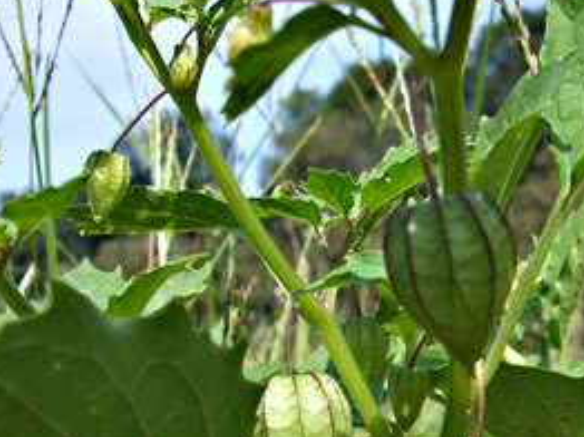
Input: Please identify which of the green stem at (x=297, y=295) and the hanging fruit at (x=451, y=268) is nearest the camera. Answer in a sentence.
Output: Comparing how far the green stem at (x=297, y=295) and the hanging fruit at (x=451, y=268) are from the camera, the nearer is the hanging fruit.
Input: 0.4 inches of clearance, enough for the hanging fruit at (x=451, y=268)? Return a boolean.
Output: False
